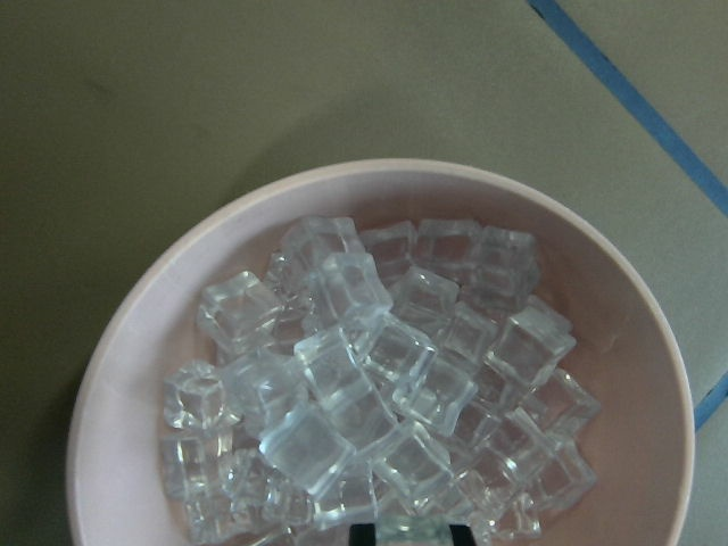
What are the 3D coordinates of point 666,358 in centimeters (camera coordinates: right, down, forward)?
(10.0, 2.9, 17.4)

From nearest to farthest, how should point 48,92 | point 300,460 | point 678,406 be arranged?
point 678,406, point 300,460, point 48,92

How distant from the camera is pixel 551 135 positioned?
0.260 meters

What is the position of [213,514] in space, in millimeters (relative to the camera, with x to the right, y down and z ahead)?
(-61, 98, 211)

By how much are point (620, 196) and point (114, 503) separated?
260 mm

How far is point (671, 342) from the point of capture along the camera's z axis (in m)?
0.171

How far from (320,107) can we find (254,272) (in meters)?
0.088

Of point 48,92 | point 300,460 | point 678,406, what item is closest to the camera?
point 678,406

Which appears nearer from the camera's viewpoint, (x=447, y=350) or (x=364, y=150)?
(x=447, y=350)

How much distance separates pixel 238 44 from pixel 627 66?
189 mm

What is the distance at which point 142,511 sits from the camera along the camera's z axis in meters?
0.193

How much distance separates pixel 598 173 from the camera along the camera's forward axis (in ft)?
0.867

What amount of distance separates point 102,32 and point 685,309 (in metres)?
0.316

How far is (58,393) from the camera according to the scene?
0.246m

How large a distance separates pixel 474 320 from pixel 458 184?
6.4 cm

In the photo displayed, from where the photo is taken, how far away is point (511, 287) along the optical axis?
20.0 centimetres

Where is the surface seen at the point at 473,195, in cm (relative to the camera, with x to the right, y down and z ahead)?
(3.5, -2.5, 17.1)

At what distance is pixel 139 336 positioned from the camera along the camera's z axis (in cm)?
17.0

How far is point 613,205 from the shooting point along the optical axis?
0.267 metres

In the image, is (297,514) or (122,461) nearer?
(122,461)

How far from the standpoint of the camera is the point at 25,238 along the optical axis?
0.781ft

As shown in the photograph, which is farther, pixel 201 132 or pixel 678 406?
pixel 201 132

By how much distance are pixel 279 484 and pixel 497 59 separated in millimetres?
215
